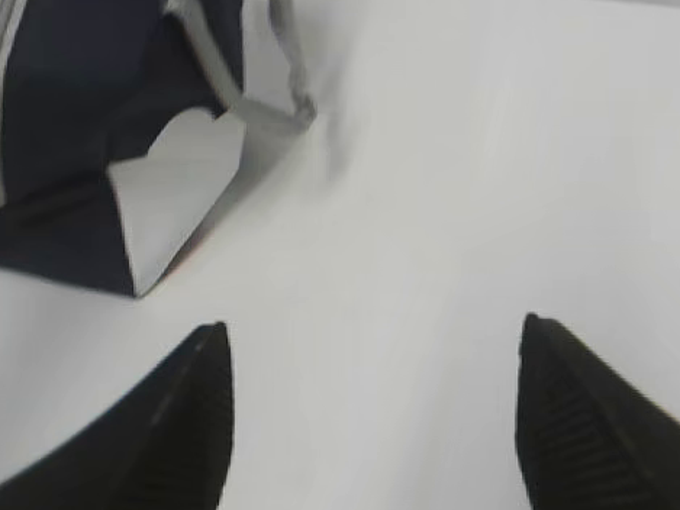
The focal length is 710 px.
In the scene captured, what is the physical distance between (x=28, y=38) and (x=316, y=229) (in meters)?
0.21

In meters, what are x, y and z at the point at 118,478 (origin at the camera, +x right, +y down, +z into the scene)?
(-0.023, 0.023, 0.077)

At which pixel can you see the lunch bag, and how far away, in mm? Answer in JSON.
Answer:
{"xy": [58, 77], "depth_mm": 293}

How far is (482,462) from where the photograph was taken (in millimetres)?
353

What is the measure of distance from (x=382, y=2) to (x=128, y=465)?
56.4 cm

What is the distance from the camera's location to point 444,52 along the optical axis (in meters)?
0.54

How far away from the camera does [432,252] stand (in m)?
0.43

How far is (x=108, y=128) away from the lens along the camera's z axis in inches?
12.68

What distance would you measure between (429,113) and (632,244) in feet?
0.56

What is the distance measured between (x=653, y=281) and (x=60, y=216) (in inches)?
13.04

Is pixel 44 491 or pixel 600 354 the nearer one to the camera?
pixel 44 491

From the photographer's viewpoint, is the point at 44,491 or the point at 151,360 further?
the point at 151,360

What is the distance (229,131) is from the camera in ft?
1.30

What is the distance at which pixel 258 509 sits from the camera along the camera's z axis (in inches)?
13.85

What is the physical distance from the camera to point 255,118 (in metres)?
0.36

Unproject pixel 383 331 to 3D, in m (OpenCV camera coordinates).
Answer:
(0.025, 0.043, 0.401)

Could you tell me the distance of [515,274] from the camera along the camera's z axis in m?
0.41
